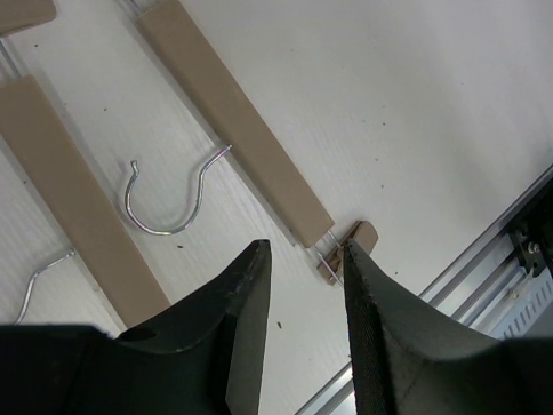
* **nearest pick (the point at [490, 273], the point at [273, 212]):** point at [273, 212]
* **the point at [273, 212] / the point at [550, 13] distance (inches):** 15.7
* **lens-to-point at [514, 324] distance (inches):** 18.1
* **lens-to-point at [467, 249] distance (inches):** 16.6
